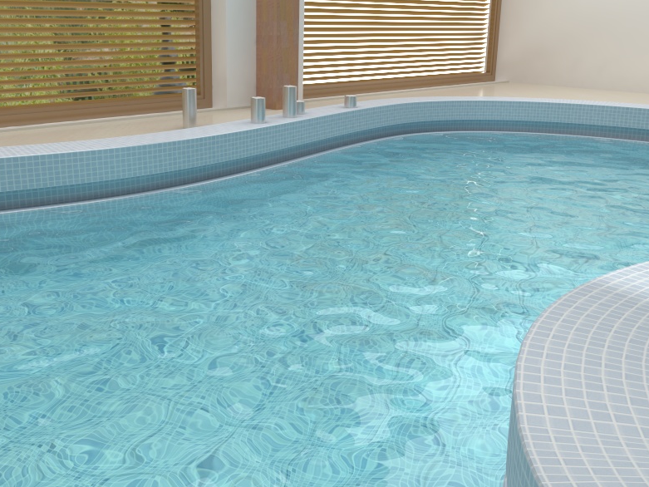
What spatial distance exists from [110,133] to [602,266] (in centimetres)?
368

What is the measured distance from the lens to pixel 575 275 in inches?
138

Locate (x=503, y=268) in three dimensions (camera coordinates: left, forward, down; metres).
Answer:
(-0.86, 3.57, 0.12)

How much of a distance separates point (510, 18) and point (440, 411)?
9.43m

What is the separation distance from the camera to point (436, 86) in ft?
32.5

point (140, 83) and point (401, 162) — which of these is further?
point (140, 83)

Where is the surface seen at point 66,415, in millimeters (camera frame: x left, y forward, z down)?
(765, 2177, 507)

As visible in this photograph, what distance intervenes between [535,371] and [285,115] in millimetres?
4523

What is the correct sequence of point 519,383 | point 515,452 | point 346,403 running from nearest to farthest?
point 515,452
point 519,383
point 346,403

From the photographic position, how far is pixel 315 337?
2.75 m

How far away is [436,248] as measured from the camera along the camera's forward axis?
3.85 meters

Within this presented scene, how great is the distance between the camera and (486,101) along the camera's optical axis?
767cm

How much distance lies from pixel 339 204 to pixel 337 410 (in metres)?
2.54

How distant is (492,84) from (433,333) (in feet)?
27.2

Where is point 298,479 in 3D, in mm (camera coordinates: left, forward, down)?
(67, 1919, 607)

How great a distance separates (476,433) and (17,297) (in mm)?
1956

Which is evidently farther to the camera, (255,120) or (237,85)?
(237,85)

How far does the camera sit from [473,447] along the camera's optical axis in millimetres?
2089

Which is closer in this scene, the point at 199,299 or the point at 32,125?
the point at 199,299

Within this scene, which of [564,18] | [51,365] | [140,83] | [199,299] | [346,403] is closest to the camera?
[346,403]

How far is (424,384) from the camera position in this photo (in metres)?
2.43

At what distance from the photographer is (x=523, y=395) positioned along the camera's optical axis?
1681mm

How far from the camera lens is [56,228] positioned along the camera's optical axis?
400 cm
